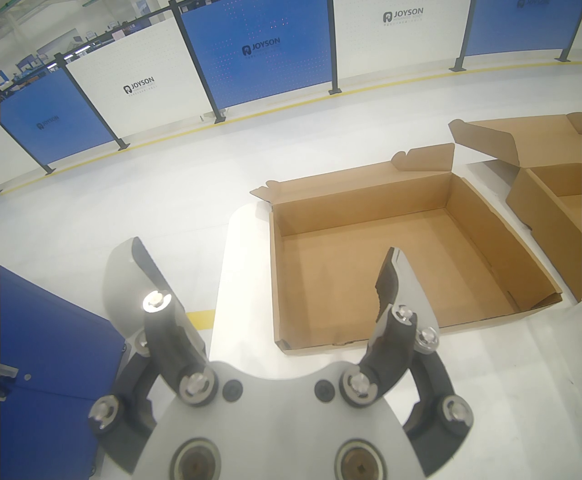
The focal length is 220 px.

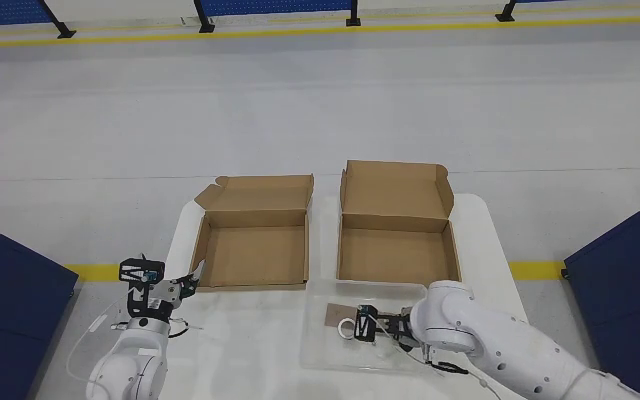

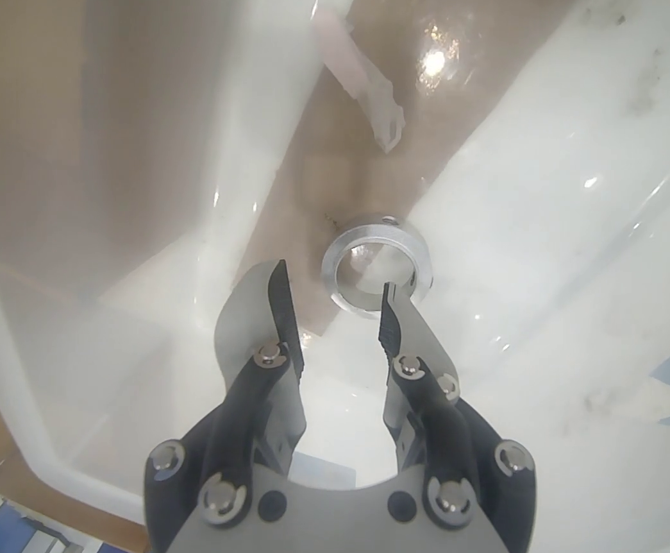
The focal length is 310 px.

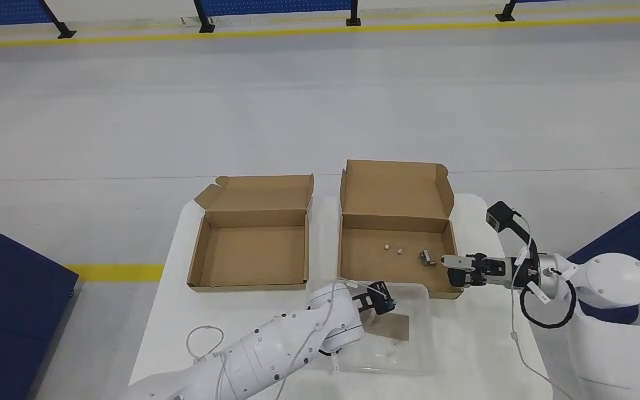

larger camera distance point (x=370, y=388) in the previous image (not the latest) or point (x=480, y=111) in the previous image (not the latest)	point (x=370, y=388) in the previous image (not the latest)
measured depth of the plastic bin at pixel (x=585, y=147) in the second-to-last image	0.11 meters
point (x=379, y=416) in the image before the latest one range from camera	0.21 meters
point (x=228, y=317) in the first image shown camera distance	0.34 meters
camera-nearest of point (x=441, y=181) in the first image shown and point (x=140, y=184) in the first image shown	point (x=441, y=181) in the first image shown
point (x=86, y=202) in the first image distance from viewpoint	2.20 meters
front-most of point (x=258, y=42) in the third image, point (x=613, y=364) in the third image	point (x=258, y=42) in the third image
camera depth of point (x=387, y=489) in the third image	0.06 meters
